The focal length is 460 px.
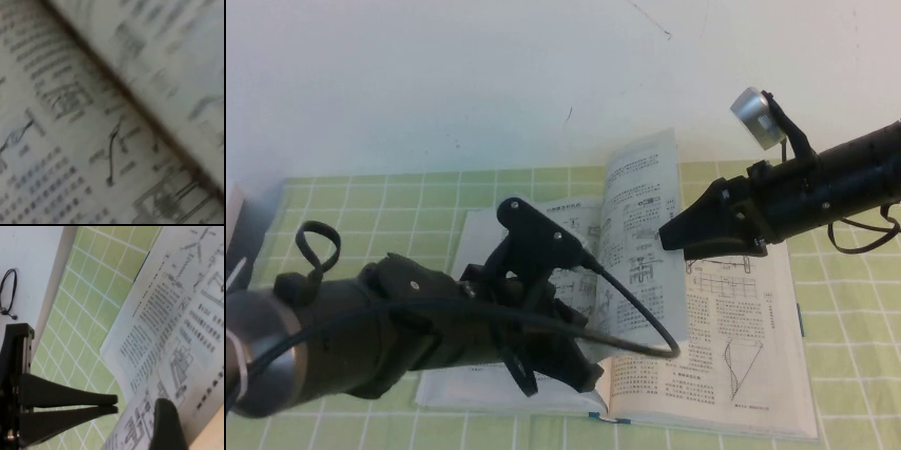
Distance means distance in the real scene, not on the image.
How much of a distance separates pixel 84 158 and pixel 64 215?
0.025 m

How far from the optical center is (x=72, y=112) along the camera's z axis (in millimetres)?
200

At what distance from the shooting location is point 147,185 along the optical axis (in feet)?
0.627

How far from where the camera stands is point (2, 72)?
20.5 centimetres

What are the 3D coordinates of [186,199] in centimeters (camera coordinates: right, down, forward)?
(3.0, 3.6, 19.2)

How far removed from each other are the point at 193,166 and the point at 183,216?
0.077ft

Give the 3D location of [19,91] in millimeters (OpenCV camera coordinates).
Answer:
(-41, -9, 202)

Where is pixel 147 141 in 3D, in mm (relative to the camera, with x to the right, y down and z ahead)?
(16, 13, 203)

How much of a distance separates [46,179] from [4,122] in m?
0.032

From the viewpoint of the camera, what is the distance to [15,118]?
0.198 m

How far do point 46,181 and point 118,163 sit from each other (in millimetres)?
31

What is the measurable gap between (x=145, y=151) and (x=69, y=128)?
34 mm

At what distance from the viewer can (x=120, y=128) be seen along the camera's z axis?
0.202 metres

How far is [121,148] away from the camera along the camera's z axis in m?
0.197

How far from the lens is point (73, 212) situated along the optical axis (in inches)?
7.32

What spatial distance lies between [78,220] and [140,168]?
0.034 metres

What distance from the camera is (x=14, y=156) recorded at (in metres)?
0.194

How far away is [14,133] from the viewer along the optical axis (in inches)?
7.74
